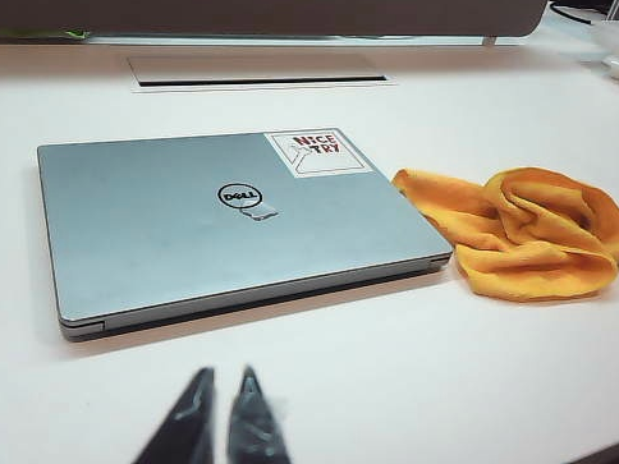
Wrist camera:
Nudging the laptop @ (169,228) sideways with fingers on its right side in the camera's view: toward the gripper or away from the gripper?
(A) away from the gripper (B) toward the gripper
(A) away from the gripper
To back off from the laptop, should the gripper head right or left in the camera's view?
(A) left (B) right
(B) right
